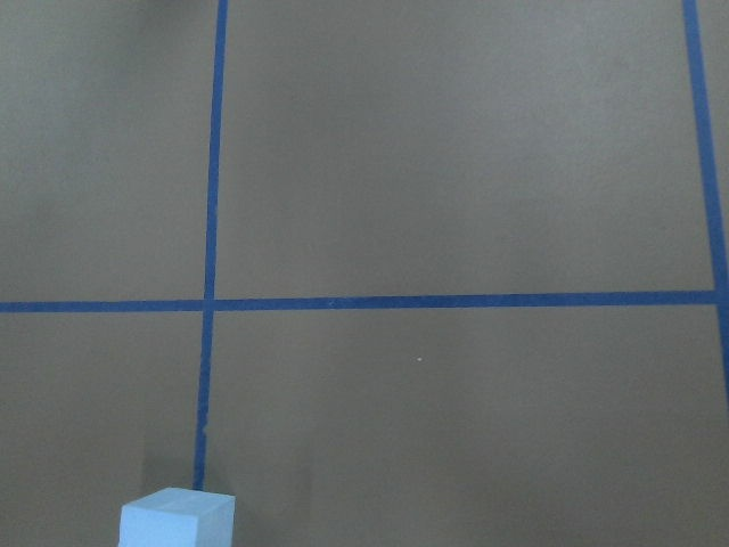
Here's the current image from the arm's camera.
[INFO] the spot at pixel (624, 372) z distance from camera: 36.8 cm
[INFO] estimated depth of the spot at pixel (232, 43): 47.5 cm
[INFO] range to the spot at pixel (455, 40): 43.1 cm
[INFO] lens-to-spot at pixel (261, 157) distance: 45.2 cm
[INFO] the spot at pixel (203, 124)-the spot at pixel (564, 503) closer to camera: The spot at pixel (564, 503)
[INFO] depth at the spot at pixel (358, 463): 39.7 cm
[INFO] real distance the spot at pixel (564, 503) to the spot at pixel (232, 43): 46.2 cm
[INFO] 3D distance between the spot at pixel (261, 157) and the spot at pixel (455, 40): 18.8 cm
